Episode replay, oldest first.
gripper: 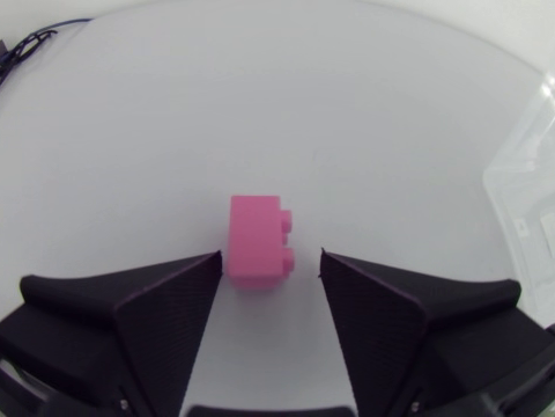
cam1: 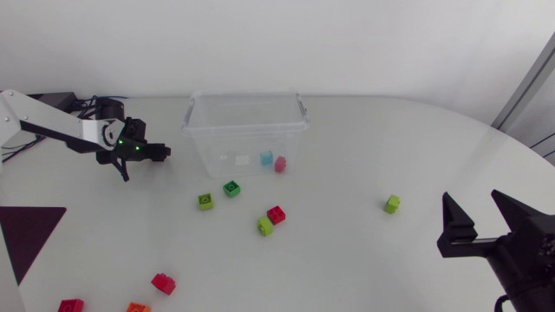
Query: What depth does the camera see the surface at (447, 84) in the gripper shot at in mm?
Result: 205 mm from the camera.
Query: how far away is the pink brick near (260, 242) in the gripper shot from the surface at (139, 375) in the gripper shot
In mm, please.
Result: My estimate is 62 mm.
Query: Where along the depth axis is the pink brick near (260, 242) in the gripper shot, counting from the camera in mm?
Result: I'd say 94 mm.
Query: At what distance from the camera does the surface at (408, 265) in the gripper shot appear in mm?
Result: 123 mm, roughly.
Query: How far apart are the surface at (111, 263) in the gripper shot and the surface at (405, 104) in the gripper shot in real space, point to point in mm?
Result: Roughly 227 mm in a straight line.
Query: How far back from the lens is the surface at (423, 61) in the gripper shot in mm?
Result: It's roughly 220 mm from the lens.
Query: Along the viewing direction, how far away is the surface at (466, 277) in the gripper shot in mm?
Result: Roughly 119 mm from the viewpoint.
